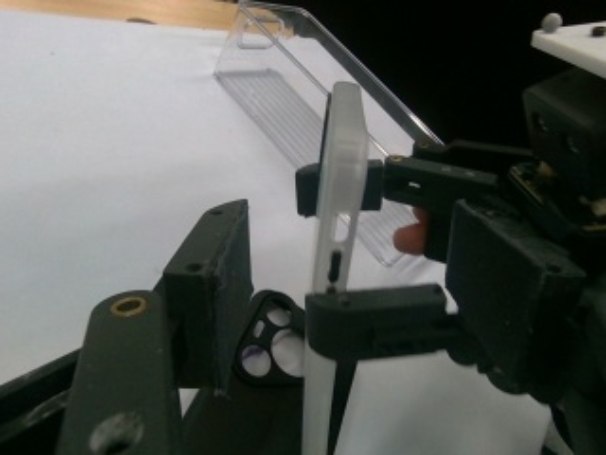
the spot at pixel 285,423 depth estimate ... 20.7 cm
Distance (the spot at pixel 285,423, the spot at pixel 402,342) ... 11.4 cm
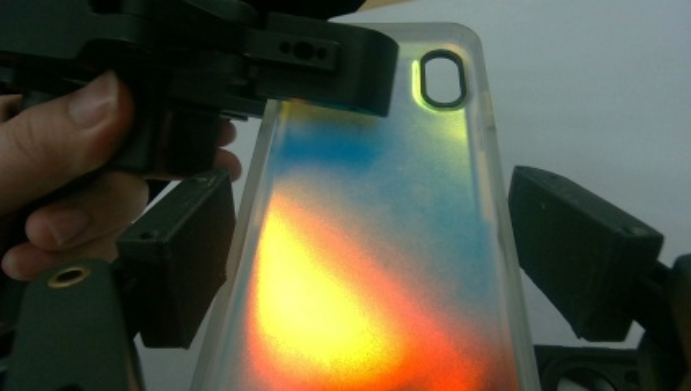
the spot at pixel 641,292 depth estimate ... 6.7 cm
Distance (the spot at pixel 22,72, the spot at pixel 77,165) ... 3.9 cm
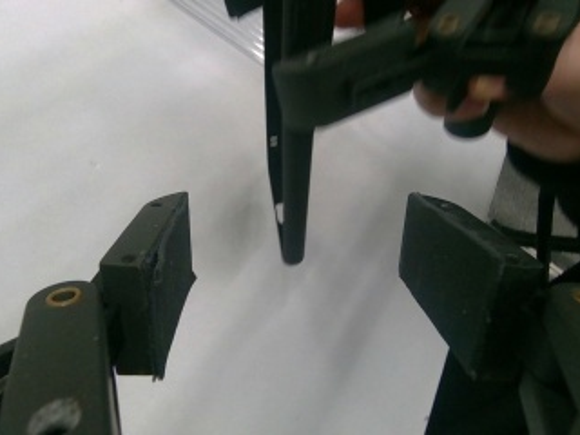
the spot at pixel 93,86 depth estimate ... 25.6 cm
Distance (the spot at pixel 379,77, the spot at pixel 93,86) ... 21.7 cm
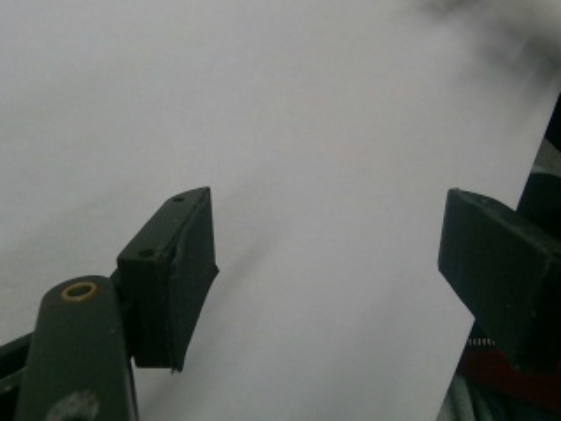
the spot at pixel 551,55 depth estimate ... 36.0 cm
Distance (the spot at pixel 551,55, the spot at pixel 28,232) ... 44.6 cm
